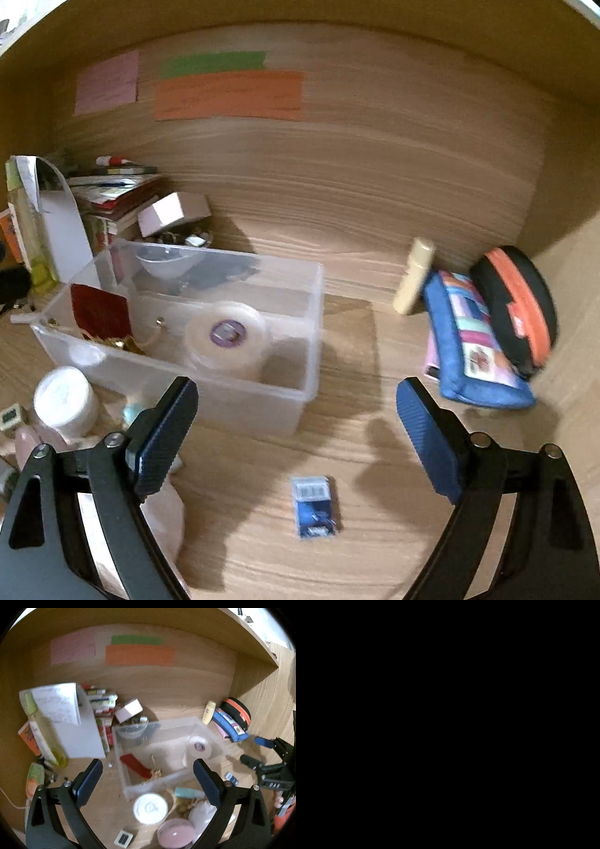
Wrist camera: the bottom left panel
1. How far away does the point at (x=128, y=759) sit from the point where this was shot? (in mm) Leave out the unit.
217
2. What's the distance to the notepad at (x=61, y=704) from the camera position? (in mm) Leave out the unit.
140
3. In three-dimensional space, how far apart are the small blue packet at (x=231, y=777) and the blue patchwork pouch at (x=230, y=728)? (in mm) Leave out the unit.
179
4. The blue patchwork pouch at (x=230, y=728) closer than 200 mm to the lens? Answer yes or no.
no
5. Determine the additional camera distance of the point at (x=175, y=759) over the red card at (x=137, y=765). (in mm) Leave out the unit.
61
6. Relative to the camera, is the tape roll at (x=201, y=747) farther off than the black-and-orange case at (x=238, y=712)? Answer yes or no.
no
